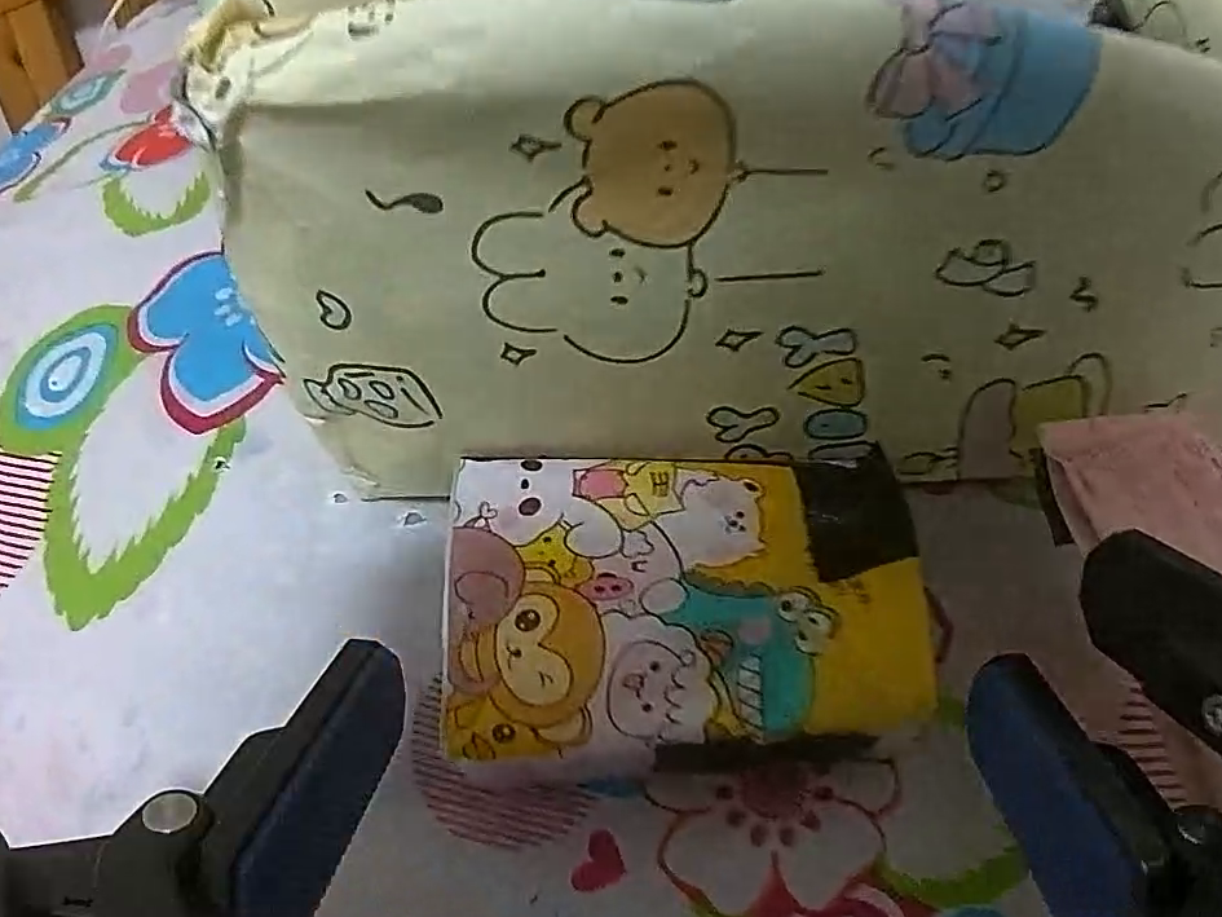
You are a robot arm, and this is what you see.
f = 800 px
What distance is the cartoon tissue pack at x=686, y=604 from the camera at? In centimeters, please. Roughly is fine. About 11 centimeters.
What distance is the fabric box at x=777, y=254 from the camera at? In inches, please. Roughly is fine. It's roughly 4 inches from the lens.
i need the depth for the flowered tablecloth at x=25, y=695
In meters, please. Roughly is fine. Approximately 0.12 meters.
